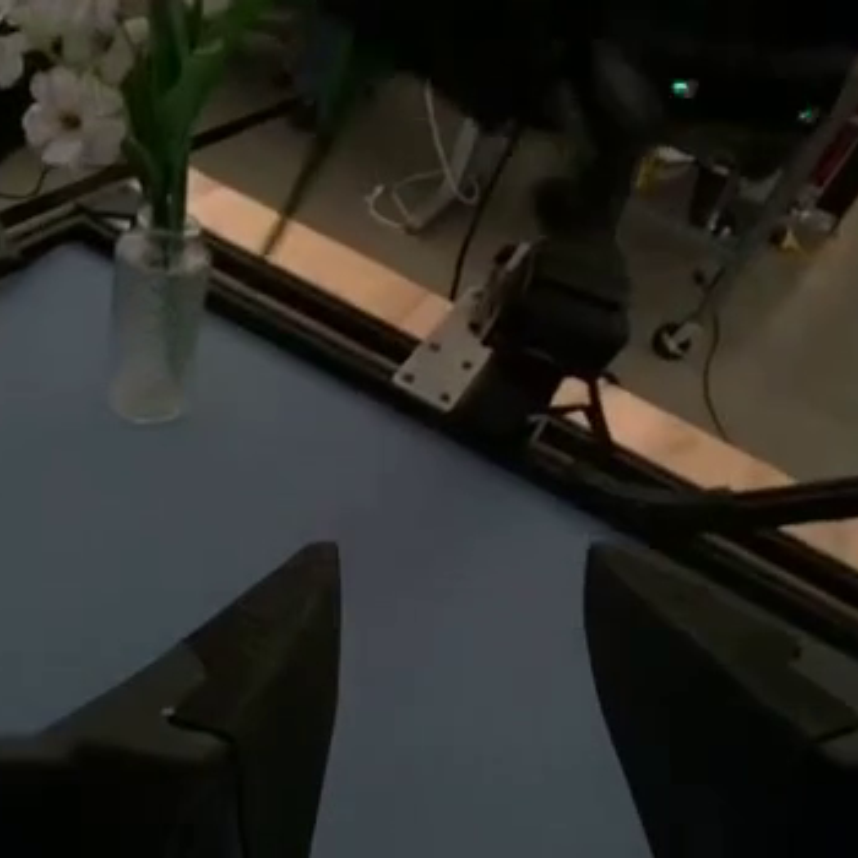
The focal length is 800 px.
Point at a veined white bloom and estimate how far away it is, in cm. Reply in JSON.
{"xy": [77, 126], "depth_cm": 30.7}
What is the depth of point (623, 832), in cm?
40.6
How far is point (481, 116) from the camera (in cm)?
29.3
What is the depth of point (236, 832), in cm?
6.2
